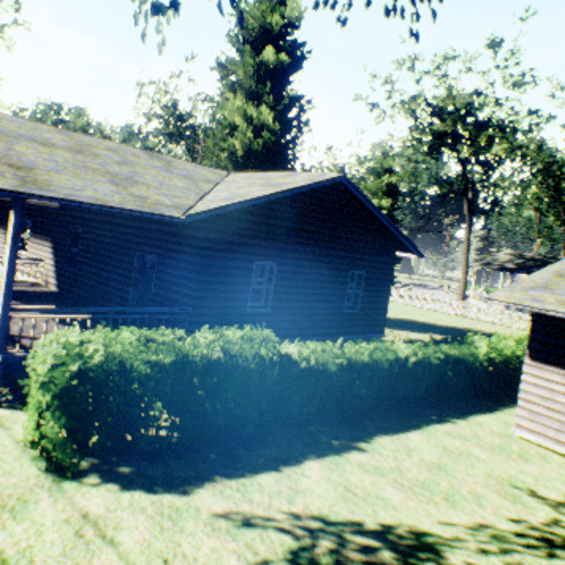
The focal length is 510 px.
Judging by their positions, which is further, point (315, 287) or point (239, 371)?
point (315, 287)

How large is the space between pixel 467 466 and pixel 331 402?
10.4 feet

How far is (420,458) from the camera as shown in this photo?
11801mm

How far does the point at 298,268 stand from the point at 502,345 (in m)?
7.92

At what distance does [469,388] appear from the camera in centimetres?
1725

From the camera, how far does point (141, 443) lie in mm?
9022

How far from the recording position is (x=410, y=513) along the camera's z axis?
9233 mm

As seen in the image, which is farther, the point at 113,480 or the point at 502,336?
the point at 502,336

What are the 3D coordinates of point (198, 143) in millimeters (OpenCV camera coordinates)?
(-10691, -17472, 61058)

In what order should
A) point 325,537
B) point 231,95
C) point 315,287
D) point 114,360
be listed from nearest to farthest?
point 325,537 < point 114,360 < point 315,287 < point 231,95

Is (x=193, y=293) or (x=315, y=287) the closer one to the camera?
(x=193, y=293)

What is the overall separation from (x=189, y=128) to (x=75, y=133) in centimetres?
4418

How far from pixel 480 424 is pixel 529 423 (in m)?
1.26

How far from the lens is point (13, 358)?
10278 mm

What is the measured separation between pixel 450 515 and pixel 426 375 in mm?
6253

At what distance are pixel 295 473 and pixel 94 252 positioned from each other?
37.4 ft

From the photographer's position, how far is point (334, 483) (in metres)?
9.81

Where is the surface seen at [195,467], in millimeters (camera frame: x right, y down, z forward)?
(-1635, 3312, 9372)

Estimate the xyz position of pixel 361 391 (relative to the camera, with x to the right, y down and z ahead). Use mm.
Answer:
(1953, 2755, 13594)

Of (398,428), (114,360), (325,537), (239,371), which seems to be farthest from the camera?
(398,428)

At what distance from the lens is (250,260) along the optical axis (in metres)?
15.1

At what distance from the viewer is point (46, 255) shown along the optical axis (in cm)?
2028

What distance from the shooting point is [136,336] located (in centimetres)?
989
